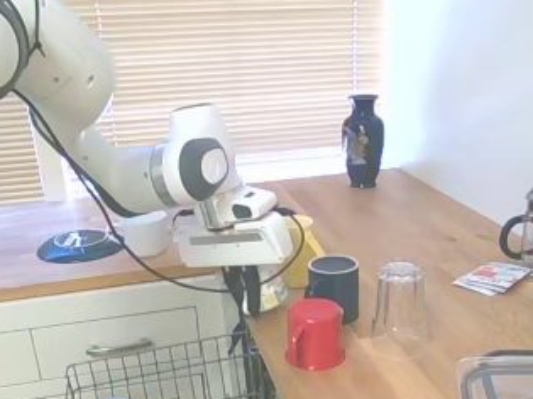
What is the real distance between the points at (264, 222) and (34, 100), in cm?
38.2
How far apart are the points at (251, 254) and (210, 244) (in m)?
0.075
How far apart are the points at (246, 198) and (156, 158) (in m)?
0.157
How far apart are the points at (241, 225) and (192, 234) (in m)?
0.108
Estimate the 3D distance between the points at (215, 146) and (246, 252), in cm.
18.3
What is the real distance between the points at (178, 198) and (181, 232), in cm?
17.4
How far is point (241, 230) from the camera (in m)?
1.019
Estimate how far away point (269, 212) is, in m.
0.999
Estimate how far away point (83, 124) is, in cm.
75.2
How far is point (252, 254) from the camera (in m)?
1.024
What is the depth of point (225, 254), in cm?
105.2
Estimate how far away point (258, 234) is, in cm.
100.5
